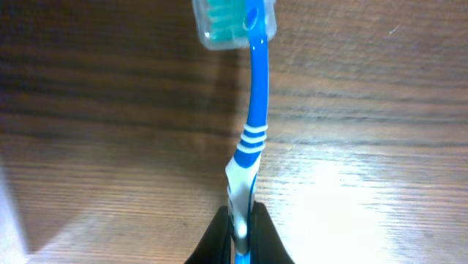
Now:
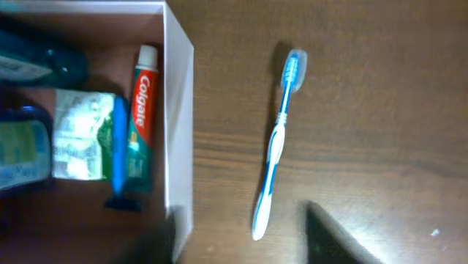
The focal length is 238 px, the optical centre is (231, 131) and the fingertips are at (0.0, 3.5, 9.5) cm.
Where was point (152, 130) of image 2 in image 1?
out of view
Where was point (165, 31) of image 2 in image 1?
out of view
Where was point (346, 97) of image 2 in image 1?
out of view
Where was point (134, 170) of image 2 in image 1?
out of view
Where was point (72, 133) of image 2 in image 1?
out of view
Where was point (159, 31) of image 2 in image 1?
out of view
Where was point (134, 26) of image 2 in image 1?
out of view
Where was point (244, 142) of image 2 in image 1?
[116, 72]
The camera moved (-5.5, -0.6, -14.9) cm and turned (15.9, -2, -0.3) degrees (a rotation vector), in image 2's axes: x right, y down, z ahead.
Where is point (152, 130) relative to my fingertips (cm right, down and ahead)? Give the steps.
Match in image 1: out of view, so can't triangulate
Depth by eye: about 23.8 cm
Right of the camera = (x - centre x) * depth / focal length = (152 - 231) * 23.8 / 238 = -7.9 cm
Down from the camera = (y - centre y) * depth / focal length = (130 - 131) * 23.8 / 238 = -0.1 cm
Offset = (right, down, depth) - fingertips = (-7.9, -0.1, 23.8) - (0.0, 3.5, 9.5) = (-7.9, -3.6, 14.3) cm
Between the fingers? no
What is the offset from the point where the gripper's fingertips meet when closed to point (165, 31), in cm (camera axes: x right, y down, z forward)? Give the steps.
Match in image 1: out of view, so can't triangulate
Depth by eye: about 15.2 cm
Right of the camera = (x - centre x) * depth / focal length = (165 - 231) * 15.2 / 238 = -4.2 cm
Down from the camera = (y - centre y) * depth / focal length = (31 - 131) * 15.2 / 238 = -6.4 cm
Offset = (right, down, depth) - fingertips = (-4.2, -6.4, 15.2) - (0.0, 3.5, 9.5) = (-4.2, -9.9, 5.7) cm
Between the fingers? no
